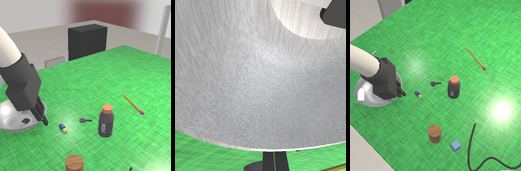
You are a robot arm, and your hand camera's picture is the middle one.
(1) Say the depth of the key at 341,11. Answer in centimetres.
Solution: 9.8 centimetres from the camera.
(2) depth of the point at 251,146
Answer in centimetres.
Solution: 10.4 centimetres.
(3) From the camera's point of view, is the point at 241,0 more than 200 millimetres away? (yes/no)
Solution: No.
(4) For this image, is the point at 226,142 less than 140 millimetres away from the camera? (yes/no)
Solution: Yes.
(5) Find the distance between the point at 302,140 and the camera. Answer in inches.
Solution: Estimated at 4.8 inches.
